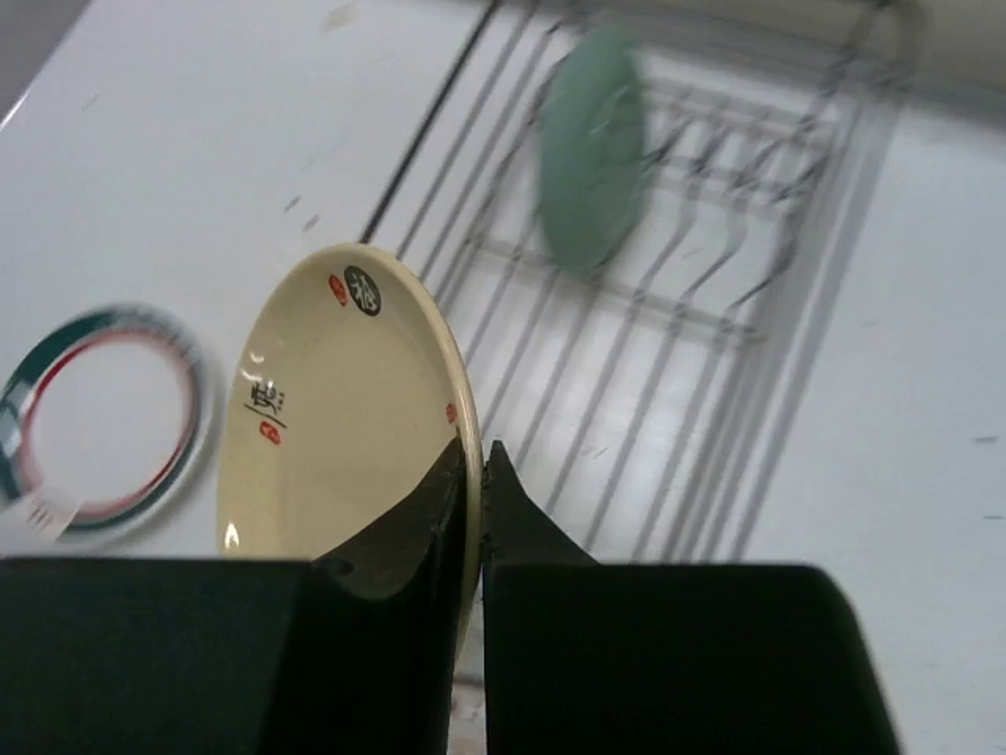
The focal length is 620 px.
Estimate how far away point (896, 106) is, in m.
0.461
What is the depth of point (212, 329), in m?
0.488
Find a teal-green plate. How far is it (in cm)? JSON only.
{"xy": [591, 161], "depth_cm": 37.1}
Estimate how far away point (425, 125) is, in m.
0.517
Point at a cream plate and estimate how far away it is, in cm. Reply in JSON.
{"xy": [351, 394], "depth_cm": 21.3}
